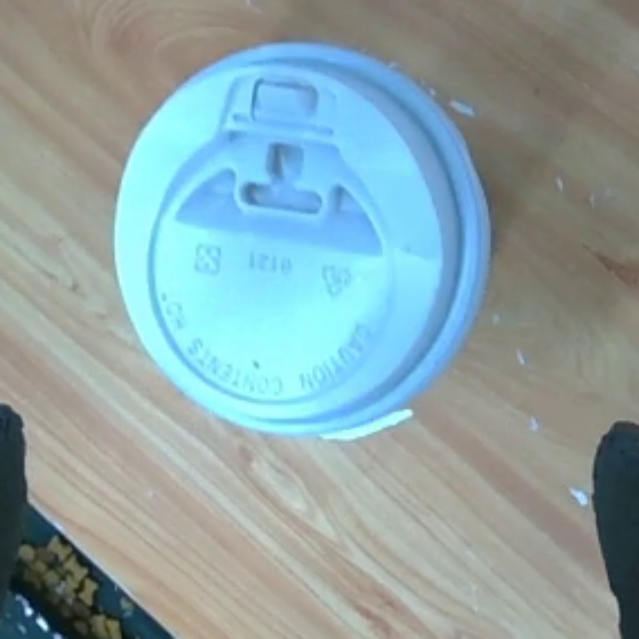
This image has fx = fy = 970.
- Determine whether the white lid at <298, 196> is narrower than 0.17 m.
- yes
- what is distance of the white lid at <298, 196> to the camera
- Somewhere near 21.0 cm.
